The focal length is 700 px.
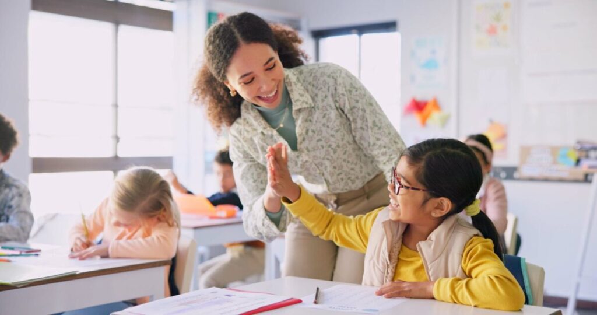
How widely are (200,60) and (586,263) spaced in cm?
352

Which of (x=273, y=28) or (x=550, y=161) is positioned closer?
(x=273, y=28)

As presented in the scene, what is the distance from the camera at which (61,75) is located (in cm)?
470

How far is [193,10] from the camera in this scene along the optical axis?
5.18m

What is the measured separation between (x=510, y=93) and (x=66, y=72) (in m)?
3.06

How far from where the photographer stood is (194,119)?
205 inches

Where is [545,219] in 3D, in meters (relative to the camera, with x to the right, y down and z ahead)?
(1.71, 0.43, 4.88)

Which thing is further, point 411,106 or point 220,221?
point 411,106

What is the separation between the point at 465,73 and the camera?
203 inches

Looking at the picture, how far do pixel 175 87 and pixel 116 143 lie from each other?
0.65 metres

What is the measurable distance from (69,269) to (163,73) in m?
3.47

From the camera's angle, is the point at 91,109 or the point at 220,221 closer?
the point at 220,221

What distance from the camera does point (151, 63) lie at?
5.27m

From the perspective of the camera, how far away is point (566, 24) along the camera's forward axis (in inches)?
185

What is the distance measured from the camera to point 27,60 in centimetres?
421

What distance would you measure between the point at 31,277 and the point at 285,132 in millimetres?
816

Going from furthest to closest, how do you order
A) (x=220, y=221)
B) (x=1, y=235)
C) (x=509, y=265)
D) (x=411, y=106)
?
(x=411, y=106) > (x=220, y=221) > (x=1, y=235) > (x=509, y=265)

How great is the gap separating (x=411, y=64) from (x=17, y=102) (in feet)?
9.40

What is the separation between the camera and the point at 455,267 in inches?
62.7

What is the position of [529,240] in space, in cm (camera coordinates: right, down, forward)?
(162, 58, 496)

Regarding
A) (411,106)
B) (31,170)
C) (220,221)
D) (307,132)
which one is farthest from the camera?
(411,106)

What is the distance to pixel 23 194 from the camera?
9.74ft

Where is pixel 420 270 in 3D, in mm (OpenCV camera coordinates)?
(295, 274, 1712)
